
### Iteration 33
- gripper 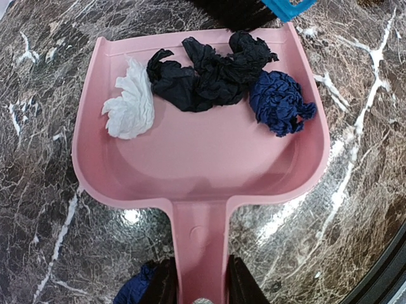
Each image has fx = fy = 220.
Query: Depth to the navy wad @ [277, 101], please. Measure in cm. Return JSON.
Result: {"result_cm": 11.3}

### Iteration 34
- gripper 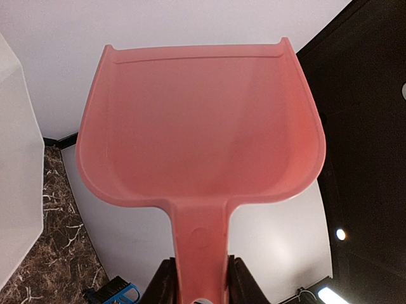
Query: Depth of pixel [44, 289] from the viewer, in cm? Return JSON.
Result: {"result_cm": 35.1}
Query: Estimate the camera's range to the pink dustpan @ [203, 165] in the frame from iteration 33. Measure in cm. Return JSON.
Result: {"result_cm": 13.1}
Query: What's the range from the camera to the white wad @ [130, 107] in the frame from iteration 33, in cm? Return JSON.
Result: {"result_cm": 12.5}
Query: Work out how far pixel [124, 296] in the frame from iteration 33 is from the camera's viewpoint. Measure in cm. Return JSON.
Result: {"result_cm": 12.9}
